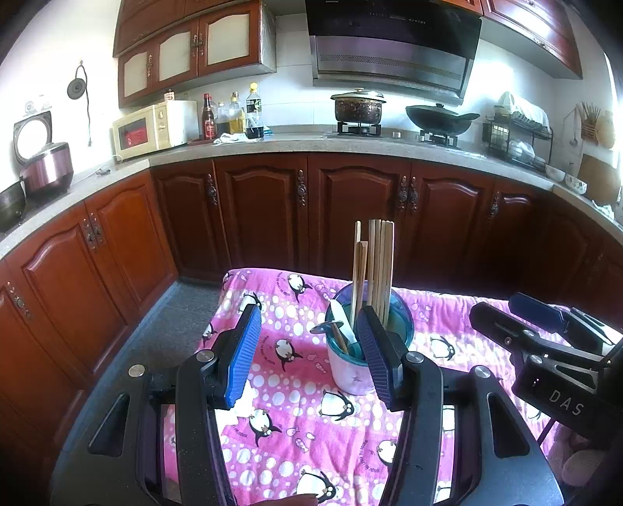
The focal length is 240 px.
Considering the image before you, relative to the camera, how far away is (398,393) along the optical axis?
6.9cm

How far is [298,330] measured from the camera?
0.42 metres

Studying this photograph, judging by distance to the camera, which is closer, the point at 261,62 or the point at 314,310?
the point at 314,310

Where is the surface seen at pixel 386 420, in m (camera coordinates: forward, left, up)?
(0.276, -0.114, -0.242)

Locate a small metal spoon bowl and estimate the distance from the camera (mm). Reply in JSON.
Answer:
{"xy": [326, 328], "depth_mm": 284}

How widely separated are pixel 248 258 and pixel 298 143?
60.1 centimetres

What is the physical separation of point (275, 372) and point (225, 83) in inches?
62.43

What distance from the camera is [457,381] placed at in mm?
68

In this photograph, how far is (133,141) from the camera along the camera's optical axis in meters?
1.04

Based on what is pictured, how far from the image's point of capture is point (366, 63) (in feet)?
3.14

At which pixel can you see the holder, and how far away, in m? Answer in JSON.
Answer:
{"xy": [351, 370], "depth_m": 0.271}

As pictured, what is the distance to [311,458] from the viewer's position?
0.23 meters

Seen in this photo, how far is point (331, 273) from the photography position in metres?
1.12

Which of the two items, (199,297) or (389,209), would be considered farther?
(199,297)

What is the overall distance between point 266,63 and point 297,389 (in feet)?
4.46

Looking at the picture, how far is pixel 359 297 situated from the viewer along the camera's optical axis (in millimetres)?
330

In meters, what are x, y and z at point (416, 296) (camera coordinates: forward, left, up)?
(0.428, -0.210, -0.081)

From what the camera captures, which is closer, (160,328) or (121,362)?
(121,362)

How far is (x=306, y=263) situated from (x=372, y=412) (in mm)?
852
